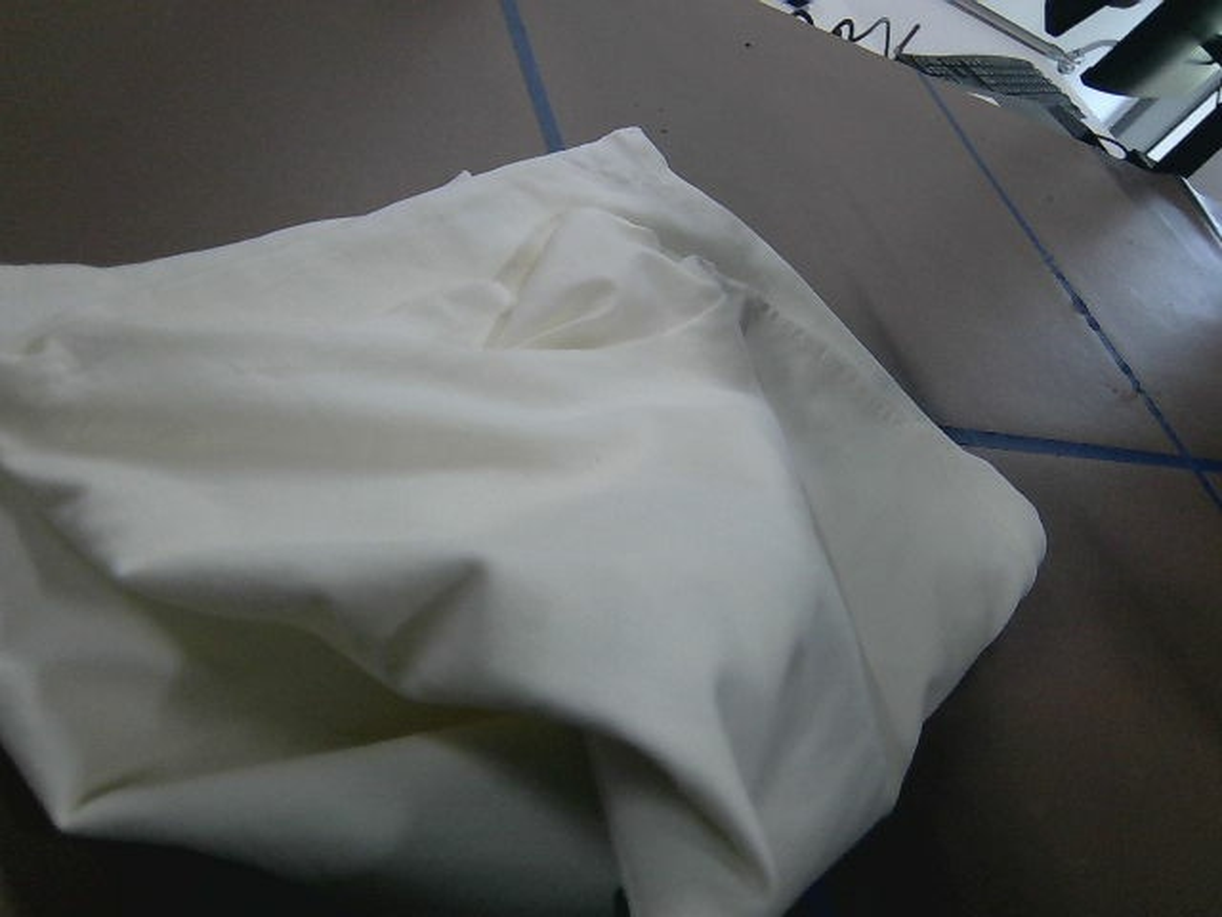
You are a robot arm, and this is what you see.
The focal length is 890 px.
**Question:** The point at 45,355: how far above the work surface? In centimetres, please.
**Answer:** 2.9 centimeters.

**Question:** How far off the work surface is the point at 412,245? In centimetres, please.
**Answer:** 1.6 centimeters.

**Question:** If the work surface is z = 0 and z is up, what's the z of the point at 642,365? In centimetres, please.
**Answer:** 2.5 centimeters.

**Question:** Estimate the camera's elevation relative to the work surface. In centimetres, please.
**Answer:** 20.8 centimeters.

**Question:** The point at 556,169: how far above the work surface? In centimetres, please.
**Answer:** 1.5 centimeters.

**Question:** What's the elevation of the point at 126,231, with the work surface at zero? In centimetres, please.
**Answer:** 0.0 centimeters.

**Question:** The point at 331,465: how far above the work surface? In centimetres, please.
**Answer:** 3.0 centimeters.

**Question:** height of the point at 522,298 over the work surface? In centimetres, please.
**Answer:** 1.7 centimeters.

